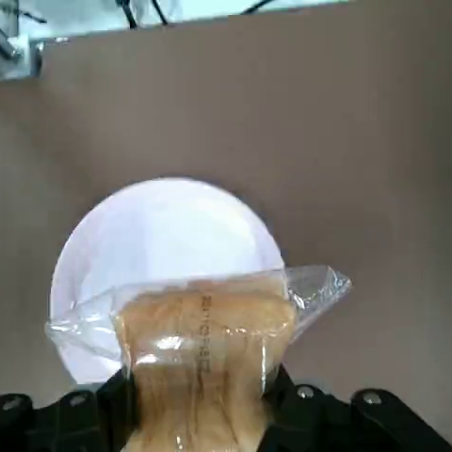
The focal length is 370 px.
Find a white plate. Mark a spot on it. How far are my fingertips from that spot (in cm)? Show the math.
Where the fingertips would meet: at (209, 355), depth ~ 15.6 cm
White plate: at (167, 236), depth ~ 29.5 cm
Forward = object depth - fingertip depth = 29.5 - 15.6 = 13.9 cm
Right of the fingertips ~ -4.1 cm
Down from the fingertips ~ -4.7 cm
Total distance = sqrt(forward**2 + right**2 + down**2) = sqrt(13.9**2 + (-4.1)**2 + (-4.7)**2) = 15.2 cm
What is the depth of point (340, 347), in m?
0.281
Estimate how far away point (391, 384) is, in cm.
27.5
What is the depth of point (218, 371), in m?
0.109
